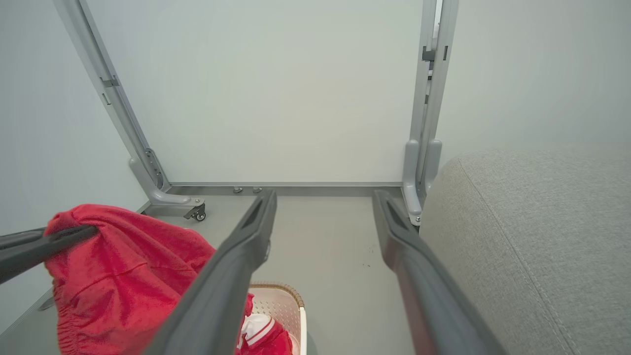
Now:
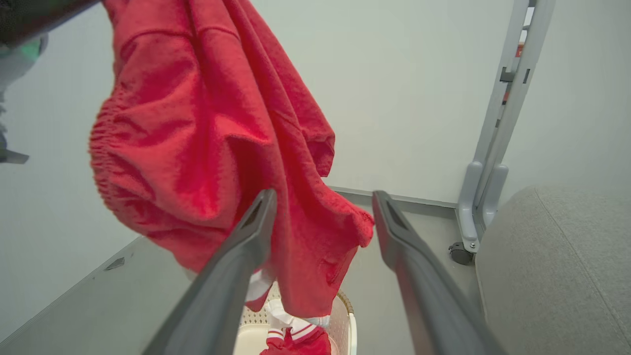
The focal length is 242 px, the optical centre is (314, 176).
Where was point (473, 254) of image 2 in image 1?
[418, 227]
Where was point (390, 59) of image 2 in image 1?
[318, 47]
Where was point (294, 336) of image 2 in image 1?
[249, 341]
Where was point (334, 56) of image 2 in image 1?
[262, 48]
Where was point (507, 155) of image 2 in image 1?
[439, 129]
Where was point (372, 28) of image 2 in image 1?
[296, 16]
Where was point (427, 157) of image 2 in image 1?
[368, 140]
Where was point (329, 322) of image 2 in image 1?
[284, 320]
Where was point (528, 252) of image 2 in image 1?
[455, 219]
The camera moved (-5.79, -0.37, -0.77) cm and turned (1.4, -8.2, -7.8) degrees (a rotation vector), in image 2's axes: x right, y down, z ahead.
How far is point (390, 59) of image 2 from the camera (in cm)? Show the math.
Match in image 1: (318, 47)
Lens distortion: small
Without the rotation = (318, 47) rotated by (-1.4, 8.2, 7.8) degrees = (370, 56)
Shift in x = 370 - 390 = -20 px
Pixels from centre = 370 - 314 = 56 px
Depth = (focal length * move right - pixels from centre * move ahead) / shift = (242 * (-5.79) - 56 * (-0.77)) / (-20) = (-1401.18 - (-43.12)) / (-20) = -1358.06 / (-20) = 67.9 cm
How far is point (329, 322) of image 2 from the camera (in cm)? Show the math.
Match in image 1: (284, 320)
Lens distortion: small
Without the rotation = (284, 320) rotated by (-1.4, 8.2, 7.8) degrees = (299, 323)
Shift in x = 299 - 329 = -30 px
Pixels from centre = 299 - 314 = -15 px
Depth = (focal length * move right - pixels from centre * move ahead) / shift = (242 * (-5.79) - (-15) * (-0.77)) / (-30) = (-1401.18 - 11.55) / (-30) = -1412.73 / (-30) = 47.1 cm
